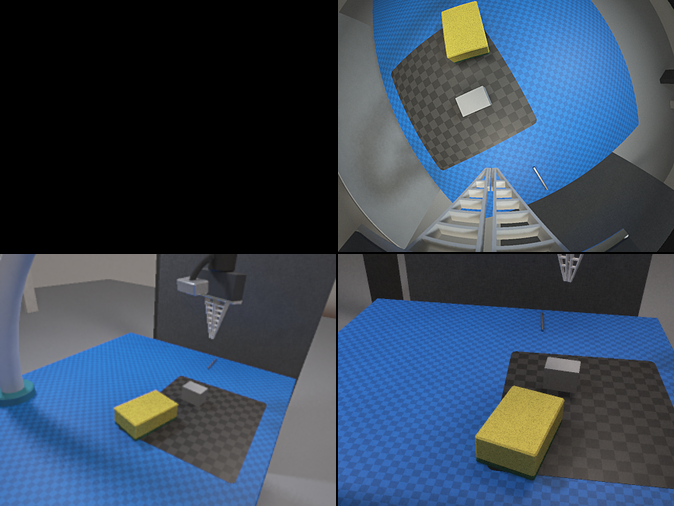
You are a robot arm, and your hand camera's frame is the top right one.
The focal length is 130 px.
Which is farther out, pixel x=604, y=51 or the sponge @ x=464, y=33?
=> pixel x=604, y=51
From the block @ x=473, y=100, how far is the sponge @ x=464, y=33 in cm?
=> approximately 12.4 cm
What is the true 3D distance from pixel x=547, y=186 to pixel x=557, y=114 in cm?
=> approximately 18.1 cm
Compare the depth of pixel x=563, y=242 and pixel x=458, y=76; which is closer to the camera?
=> pixel x=458, y=76
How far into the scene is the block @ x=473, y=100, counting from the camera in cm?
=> approximately 20.4 cm
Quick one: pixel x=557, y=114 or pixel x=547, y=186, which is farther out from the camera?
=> pixel x=547, y=186
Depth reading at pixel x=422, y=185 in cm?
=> approximately 52.4 cm
